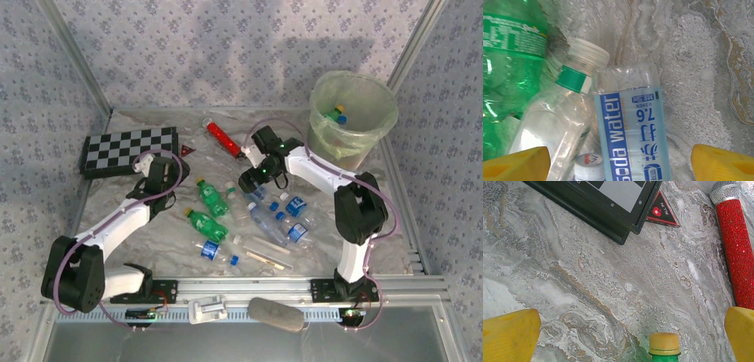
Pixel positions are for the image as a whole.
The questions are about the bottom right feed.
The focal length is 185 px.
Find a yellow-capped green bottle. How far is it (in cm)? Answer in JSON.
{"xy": [664, 347], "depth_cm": 17.7}
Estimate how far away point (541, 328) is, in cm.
17.0
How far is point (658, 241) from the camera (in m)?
0.26
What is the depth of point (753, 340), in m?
0.07
